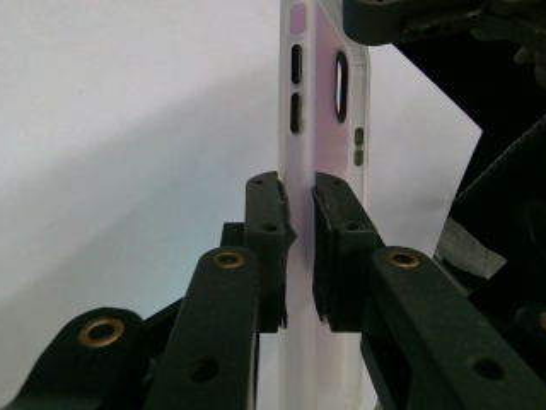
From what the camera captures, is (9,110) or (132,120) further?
(132,120)

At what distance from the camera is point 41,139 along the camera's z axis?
199mm

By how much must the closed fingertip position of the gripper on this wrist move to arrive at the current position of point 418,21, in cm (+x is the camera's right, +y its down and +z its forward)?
(3.9, -6.7, 0.9)

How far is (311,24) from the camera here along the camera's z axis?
0.371ft

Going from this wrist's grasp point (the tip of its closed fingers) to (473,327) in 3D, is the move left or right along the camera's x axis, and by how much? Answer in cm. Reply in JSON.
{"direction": "right", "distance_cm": 2.2}

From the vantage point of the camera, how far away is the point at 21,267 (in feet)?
0.544

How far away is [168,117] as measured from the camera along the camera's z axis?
0.249 metres

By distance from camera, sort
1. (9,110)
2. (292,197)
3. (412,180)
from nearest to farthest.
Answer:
(292,197), (9,110), (412,180)

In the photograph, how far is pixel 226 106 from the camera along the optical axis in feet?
0.923

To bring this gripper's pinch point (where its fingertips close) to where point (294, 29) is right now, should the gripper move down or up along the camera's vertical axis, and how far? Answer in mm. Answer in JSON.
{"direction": "up", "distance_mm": 60}

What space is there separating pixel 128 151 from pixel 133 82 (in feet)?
0.189

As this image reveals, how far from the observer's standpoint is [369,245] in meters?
0.082

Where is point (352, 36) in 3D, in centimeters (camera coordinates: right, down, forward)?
(2.7, -5.7, 12.5)

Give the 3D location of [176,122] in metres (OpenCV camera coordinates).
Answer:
(-0.066, -0.056, 0.251)

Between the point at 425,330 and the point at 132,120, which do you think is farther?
the point at 132,120

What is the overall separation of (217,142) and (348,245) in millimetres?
194

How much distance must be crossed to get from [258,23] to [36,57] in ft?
0.681

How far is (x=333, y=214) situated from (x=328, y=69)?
2.89 inches

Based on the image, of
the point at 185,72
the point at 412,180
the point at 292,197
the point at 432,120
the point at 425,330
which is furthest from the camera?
the point at 432,120

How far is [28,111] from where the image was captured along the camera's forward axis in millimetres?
202

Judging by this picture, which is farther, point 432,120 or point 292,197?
point 432,120

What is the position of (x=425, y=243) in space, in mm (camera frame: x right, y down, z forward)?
(133, 33, 323)

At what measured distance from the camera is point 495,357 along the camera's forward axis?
0.051 m

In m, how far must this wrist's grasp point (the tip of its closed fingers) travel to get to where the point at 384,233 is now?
0.207

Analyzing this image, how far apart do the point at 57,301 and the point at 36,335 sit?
0.053 ft

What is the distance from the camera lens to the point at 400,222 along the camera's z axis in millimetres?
317

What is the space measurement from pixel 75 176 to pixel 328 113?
141 millimetres
